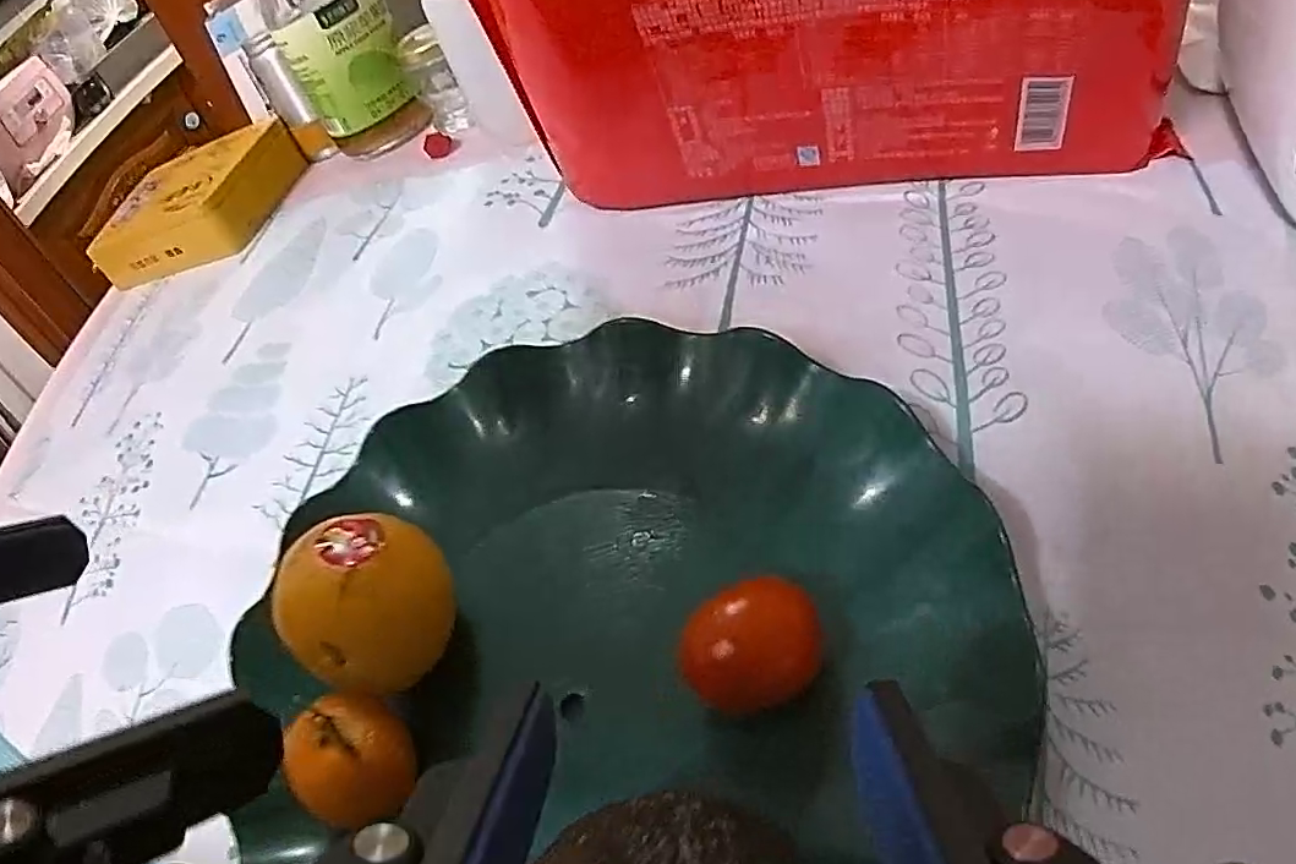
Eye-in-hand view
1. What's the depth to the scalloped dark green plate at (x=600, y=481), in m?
Depth: 0.240 meters.
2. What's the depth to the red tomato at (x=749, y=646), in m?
Depth: 0.178 meters.
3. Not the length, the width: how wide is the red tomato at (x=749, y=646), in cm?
Probably around 3.6 centimeters.
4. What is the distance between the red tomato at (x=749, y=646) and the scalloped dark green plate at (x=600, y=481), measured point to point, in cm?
Looks like 8.6 centimeters.
